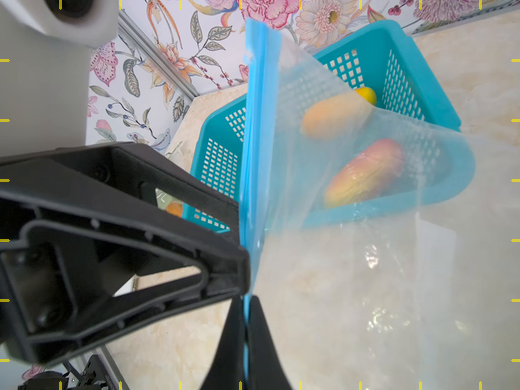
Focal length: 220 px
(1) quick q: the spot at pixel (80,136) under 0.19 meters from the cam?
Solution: Yes
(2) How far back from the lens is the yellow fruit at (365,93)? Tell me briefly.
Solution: Maybe 0.318 meters.
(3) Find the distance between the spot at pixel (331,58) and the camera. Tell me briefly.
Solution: 0.335 meters or so.
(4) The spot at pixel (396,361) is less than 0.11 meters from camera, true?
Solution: No
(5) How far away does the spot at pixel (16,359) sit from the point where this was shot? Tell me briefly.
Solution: Looks like 0.069 meters.
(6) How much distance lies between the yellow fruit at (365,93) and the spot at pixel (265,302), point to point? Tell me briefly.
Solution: Estimated: 0.309 meters.
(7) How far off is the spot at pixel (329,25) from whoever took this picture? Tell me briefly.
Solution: Its depth is about 0.447 meters.
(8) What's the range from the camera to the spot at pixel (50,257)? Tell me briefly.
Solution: Roughly 0.066 meters.
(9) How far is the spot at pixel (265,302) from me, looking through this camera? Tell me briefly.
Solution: 0.303 meters or so.
